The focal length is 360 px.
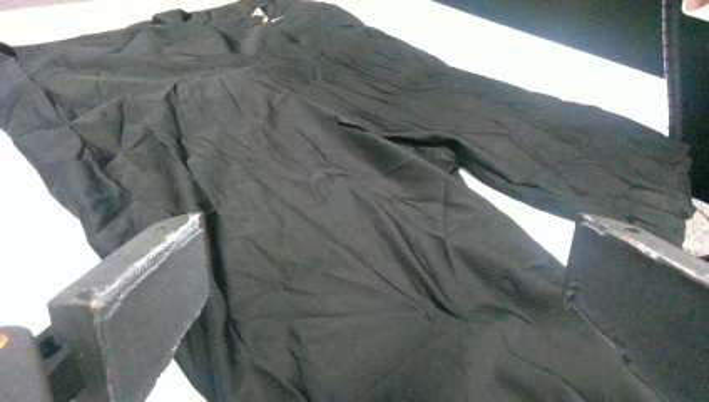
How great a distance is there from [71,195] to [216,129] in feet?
0.300

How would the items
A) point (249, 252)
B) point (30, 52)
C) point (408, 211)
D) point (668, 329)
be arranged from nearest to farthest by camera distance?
point (668, 329)
point (249, 252)
point (408, 211)
point (30, 52)

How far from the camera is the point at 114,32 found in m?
0.327

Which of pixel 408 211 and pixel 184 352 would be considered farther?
pixel 408 211

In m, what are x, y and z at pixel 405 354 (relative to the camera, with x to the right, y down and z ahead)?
(0.022, 0.065, 0.154)

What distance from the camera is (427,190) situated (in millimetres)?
227

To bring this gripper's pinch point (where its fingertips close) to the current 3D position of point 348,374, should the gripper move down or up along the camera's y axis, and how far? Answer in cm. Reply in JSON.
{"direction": "down", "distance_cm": 6.2}

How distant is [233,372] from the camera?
0.448 ft

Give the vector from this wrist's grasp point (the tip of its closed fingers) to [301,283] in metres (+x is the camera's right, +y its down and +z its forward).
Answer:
(-0.035, 0.032, 0.058)

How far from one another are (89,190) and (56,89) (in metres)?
0.128

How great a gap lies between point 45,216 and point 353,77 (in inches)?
9.66

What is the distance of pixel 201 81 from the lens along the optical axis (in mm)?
280

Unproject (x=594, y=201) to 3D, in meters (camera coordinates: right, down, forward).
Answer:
(0.169, 0.000, 0.254)

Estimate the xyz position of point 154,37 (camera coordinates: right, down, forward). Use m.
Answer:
(-0.182, -0.149, 0.328)

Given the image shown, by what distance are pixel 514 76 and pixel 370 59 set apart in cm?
16.2

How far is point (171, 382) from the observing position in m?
0.134

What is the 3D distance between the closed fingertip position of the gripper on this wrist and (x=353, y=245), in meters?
0.082

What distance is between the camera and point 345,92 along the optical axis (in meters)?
0.308

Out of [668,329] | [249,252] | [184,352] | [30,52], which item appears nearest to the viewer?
[668,329]

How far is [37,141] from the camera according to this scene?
0.664ft

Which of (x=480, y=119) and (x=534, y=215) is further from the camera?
(x=480, y=119)

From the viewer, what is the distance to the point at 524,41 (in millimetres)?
489

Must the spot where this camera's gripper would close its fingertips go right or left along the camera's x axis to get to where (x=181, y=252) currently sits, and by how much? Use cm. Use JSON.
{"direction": "left", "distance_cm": 4.3}

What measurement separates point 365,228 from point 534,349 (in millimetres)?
99

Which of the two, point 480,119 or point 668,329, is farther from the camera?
point 480,119

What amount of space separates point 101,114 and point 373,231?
19.1 cm

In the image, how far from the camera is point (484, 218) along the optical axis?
0.212 meters
